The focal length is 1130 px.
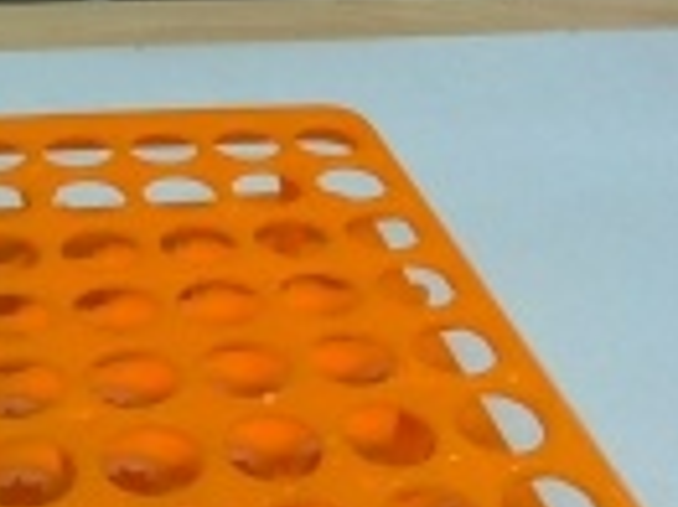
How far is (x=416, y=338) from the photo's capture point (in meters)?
0.241

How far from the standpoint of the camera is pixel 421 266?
0.264m

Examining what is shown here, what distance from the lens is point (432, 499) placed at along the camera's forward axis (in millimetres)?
205

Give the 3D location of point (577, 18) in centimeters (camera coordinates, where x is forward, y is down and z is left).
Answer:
(59.3, -12.2, -12.2)

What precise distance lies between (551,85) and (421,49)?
0.057 metres

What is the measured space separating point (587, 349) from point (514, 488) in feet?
0.406

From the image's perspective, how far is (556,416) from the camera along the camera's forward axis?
0.739ft

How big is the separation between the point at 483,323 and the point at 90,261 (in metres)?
0.087

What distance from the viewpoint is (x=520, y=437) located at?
0.245 meters

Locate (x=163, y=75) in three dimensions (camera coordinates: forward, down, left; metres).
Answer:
(0.436, -0.070, 0.070)

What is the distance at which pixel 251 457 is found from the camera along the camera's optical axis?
8.16 inches

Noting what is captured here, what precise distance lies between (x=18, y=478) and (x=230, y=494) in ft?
0.124

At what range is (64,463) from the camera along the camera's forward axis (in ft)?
0.650

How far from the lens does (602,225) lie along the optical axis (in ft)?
1.255

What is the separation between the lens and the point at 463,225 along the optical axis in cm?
37.2

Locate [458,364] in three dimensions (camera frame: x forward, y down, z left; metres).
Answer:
(0.244, 0.024, -0.025)

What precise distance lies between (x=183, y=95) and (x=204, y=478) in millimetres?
250
